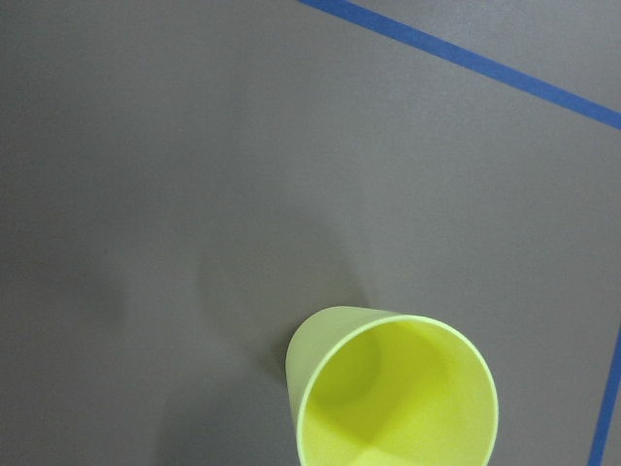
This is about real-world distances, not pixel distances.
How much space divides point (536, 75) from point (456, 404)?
19.3 centimetres

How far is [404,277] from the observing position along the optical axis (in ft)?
0.80

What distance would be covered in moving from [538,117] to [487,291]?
10.6cm

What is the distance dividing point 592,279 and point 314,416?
18.6 cm

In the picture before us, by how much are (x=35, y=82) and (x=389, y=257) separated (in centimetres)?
19.0

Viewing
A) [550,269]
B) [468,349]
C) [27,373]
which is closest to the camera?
[468,349]

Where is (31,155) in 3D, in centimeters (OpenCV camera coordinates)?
(-12.7, -3.6, 20.4)

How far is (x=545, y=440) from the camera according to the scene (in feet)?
0.87

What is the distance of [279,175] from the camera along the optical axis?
0.751ft

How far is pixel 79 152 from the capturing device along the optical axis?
0.21 meters

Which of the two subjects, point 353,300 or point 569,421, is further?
point 569,421

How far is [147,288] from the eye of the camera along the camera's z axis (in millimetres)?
215

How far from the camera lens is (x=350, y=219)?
0.24m

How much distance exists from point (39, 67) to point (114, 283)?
0.10 meters

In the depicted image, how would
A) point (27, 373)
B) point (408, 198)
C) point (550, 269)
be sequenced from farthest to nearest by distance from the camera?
1. point (550, 269)
2. point (408, 198)
3. point (27, 373)

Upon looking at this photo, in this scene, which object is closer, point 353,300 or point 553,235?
point 353,300

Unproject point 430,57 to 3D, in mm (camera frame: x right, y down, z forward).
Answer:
(65, -97, 247)

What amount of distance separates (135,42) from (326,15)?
96mm

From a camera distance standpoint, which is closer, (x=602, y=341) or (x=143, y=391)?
(x=143, y=391)

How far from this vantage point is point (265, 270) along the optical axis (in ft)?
0.75

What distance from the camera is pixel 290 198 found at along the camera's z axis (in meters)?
0.23

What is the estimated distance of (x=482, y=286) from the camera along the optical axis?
255mm

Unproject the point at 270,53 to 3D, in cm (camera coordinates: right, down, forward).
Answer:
(-2.1, -9.2, 22.7)
